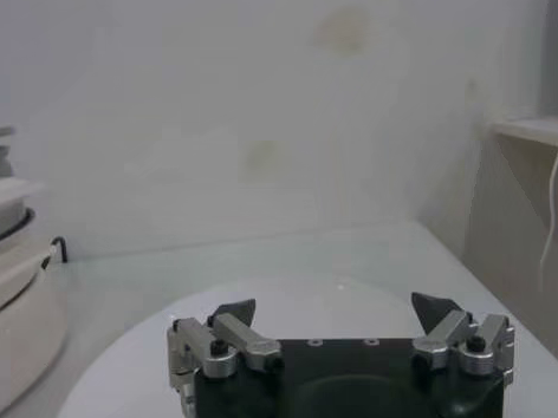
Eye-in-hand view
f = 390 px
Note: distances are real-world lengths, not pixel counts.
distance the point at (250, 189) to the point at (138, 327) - 0.305 metres
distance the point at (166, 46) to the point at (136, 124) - 0.126 metres
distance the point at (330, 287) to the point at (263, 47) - 0.376 metres
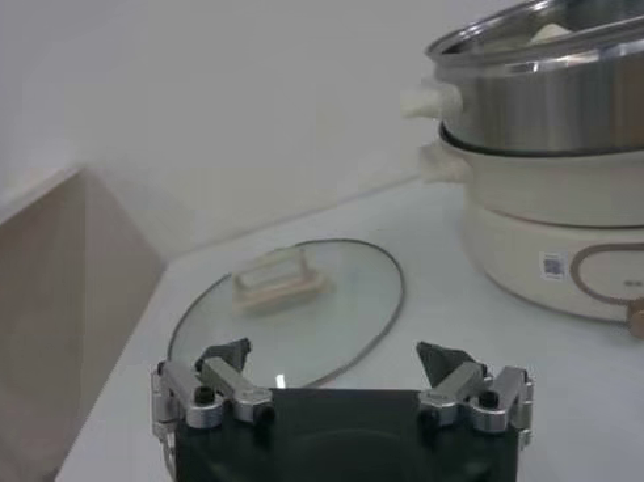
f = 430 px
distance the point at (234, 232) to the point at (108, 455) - 0.401 metres
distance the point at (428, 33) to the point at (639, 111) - 0.415 metres
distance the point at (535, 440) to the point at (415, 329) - 0.142 metres
